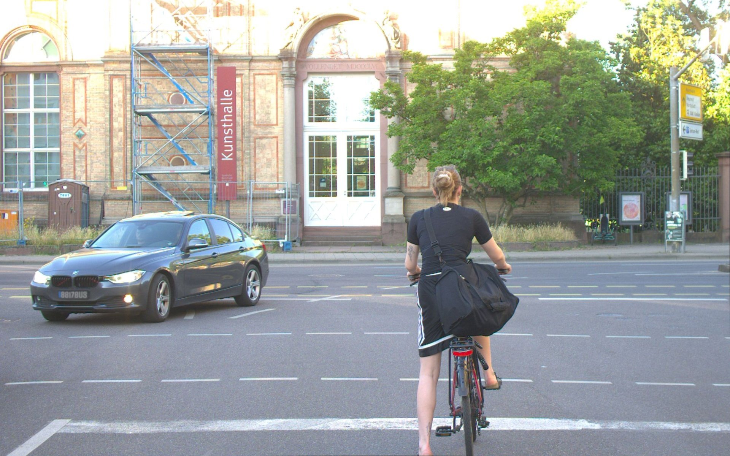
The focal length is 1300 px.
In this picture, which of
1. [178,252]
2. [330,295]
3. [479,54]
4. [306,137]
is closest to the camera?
[178,252]

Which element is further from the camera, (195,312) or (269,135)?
(269,135)

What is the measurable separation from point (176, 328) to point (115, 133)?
30169 mm

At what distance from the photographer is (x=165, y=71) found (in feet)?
147

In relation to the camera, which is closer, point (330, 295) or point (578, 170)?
point (330, 295)

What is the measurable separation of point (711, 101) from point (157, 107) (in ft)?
58.1

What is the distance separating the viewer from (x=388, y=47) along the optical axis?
1762 inches

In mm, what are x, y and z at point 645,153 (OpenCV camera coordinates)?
(10450, -2559, 48100)

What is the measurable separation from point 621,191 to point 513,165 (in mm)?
7794

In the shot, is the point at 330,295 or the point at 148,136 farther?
the point at 148,136

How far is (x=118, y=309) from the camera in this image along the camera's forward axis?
1713 cm

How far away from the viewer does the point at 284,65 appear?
44.8 meters

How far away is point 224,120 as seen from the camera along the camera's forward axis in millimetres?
43043

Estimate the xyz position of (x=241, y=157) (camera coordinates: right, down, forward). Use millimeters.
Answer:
(-3870, -2078, 41484)

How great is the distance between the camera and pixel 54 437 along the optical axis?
875 cm

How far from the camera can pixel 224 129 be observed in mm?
43301

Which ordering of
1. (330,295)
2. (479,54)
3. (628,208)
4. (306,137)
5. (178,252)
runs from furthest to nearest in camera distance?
(628,208), (306,137), (479,54), (330,295), (178,252)

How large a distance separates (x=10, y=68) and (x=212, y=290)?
1180 inches

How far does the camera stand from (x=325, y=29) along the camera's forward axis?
1760 inches

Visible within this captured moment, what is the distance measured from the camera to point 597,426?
29.8 feet

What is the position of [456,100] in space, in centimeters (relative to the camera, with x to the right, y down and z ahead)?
(296, -388, 4131)

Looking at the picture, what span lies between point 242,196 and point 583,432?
33128mm

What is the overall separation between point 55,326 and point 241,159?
24738 millimetres
